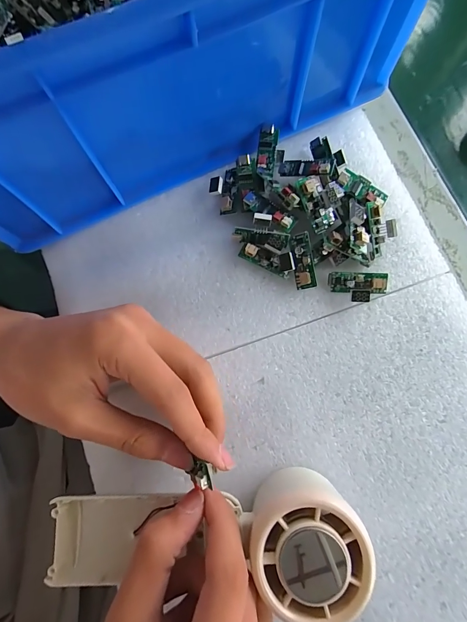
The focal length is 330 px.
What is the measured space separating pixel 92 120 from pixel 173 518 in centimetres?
21.0

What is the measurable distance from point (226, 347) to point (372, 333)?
9.9cm

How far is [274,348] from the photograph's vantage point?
22.1 cm

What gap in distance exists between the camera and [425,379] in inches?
8.53

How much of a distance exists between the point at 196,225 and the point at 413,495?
228mm

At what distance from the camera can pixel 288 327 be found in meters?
0.225

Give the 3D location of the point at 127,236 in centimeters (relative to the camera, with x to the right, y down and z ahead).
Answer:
(-7.9, -5.6, 24.5)

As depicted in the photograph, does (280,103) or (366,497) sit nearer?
(366,497)

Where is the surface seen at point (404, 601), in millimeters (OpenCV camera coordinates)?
(98, 167, 188)

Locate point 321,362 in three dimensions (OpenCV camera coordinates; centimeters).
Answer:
(5.9, 3.5, 21.9)

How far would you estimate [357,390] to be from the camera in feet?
0.705

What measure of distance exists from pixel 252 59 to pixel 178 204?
103 mm

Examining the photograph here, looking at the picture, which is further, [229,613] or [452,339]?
[452,339]

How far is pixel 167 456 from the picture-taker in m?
0.170

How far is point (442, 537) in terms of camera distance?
19.6cm

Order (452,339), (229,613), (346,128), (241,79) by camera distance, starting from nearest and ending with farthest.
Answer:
(229,613) → (241,79) → (452,339) → (346,128)

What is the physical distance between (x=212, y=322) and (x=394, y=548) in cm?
17.6

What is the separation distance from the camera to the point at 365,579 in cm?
14.4

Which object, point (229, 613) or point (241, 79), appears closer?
point (229, 613)

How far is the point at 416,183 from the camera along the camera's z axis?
285 millimetres

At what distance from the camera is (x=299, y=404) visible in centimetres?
21.3

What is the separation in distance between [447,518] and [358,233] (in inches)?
7.20

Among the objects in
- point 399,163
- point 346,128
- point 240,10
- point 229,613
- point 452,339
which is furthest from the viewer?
point 399,163
